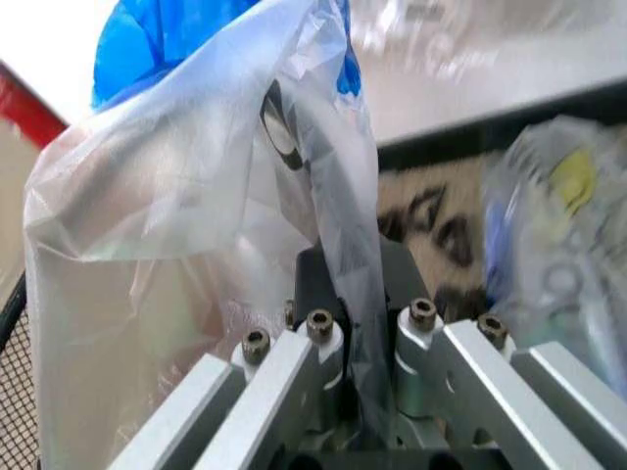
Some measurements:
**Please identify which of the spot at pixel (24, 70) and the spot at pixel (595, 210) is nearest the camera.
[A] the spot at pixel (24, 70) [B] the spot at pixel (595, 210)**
B

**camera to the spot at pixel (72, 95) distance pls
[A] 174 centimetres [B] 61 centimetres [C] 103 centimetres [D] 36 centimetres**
B

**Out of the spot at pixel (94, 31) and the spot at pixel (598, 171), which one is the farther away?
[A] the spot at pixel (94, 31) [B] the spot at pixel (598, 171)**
A

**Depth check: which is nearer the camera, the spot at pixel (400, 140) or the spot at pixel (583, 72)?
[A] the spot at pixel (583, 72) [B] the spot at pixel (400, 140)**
A

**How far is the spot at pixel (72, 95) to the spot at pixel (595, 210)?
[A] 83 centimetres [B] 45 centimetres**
A

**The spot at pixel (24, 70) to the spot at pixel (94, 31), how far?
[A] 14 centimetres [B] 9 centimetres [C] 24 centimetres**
C

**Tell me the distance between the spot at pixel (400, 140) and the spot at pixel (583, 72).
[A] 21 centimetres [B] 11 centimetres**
A

